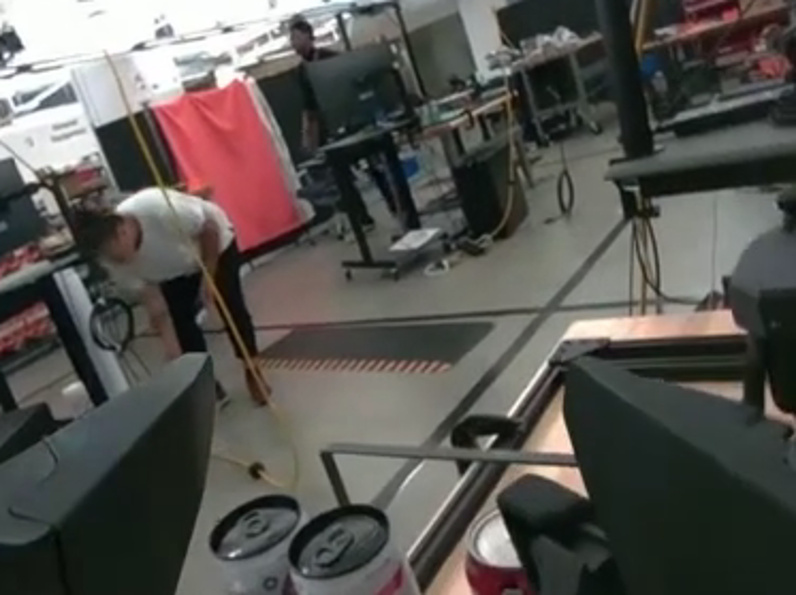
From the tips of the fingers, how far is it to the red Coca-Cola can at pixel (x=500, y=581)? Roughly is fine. 0.27 metres
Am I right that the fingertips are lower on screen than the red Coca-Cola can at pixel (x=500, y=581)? no
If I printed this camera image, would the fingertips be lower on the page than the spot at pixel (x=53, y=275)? yes
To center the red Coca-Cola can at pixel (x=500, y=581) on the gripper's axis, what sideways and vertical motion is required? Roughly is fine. 0.07 metres to the right and 0.20 metres down
